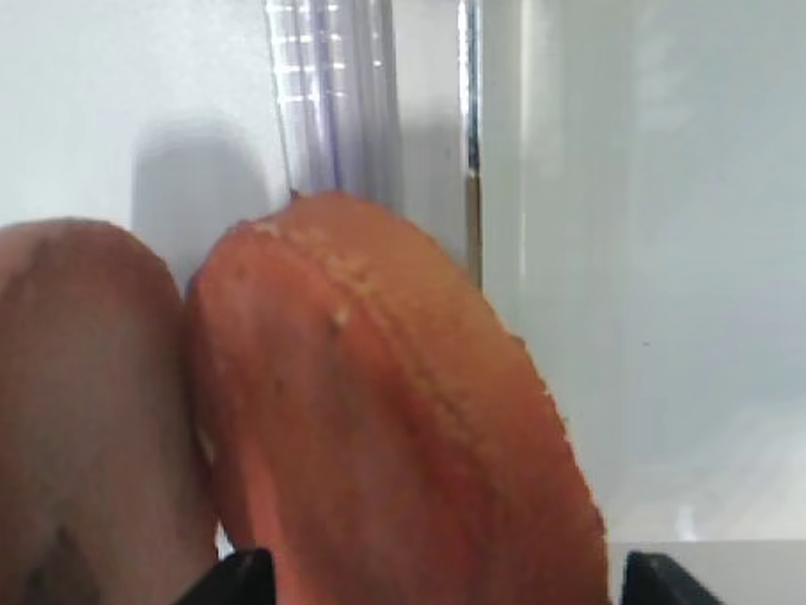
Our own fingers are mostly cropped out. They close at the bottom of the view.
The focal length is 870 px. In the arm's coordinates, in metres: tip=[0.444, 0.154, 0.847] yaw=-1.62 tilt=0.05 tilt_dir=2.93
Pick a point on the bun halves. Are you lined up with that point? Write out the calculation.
Bun halves: at (387, 531)
Spot straight below the gripper: (449, 586)
Offset right in the picture ≈ -0.009 m
Offset up in the picture ≈ 0.011 m
Picture right, in the arm's axes = (cos(yaw), sin(yaw)) = (cos(-1.62), sin(-1.62)) = (-0.049, -0.999)
Picture up, in the arm's axes = (-sin(yaw), cos(yaw)) = (0.999, -0.049)
Move = offset right * picture right + offset up * picture up = -0.009 * (-0.049, -0.999) + 0.011 * (0.999, -0.049) = (0.011, 0.008) m
Target = tip + move = (0.444, 0.154) + (0.011, 0.008) = (0.455, 0.162) m
Distance to move = sqrt(0.011^2 + 0.008^2) = 0.014 m
Lined up (within 0.02 m)? 0.014 < 0.02, so yes
